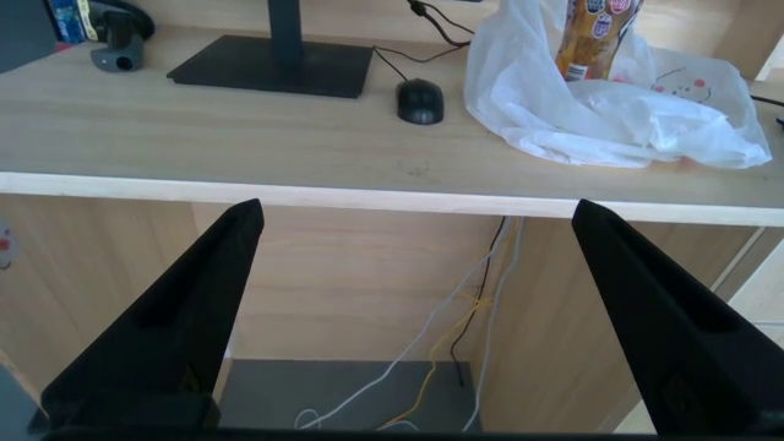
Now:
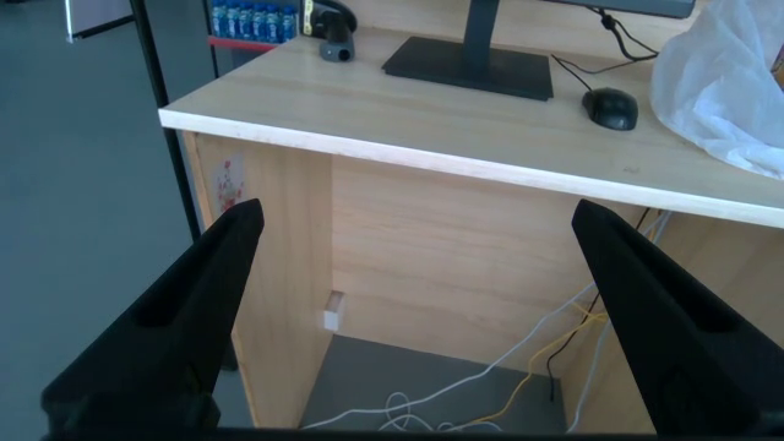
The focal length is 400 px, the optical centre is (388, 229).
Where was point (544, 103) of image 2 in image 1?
[355, 101]
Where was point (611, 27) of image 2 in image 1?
[423, 13]
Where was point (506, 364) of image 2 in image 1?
[409, 357]
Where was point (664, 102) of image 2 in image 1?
[472, 90]
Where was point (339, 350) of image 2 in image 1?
[241, 375]
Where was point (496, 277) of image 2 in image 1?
[385, 275]
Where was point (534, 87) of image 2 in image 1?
[344, 85]
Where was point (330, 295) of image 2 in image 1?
hidden
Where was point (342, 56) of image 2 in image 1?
[122, 65]
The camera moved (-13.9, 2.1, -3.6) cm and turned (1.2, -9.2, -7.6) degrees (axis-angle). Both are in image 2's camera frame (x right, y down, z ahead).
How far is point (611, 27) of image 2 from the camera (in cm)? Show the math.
Match in image 1: (423, 13)
Lens distortion: small
Without the rotation = (423, 13) rotated by (-1.2, 9.2, 7.6) degrees = (517, 28)
Parallax in x = 517 - 611 = -94 px
Pixels from centre = 517 - 388 = 129 px
Depth = (focal length · move right - pixels from centre · move ahead) / parallax = (400 · (-13.9) - 129 · (-3.6)) / (-94) = (-5560 - (-464.4)) / (-94) = -5095.6 / (-94) = 54.2 cm
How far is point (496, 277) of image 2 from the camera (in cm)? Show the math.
Match in image 1: (385, 275)
Lens distortion: small
Without the rotation = (385, 275) rotated by (-1.2, 9.2, 7.6) degrees = (443, 288)
Parallax in x = 443 - 496 = -53 px
Pixels from centre = 443 - 388 = 55 px
Depth = (focal length · move right - pixels from centre · move ahead) / parallax = (400 · (-13.9) - 55 · (-3.6)) / (-53) = (-5560 - (-198)) / (-53) = -5362 / (-53) = 101.2 cm
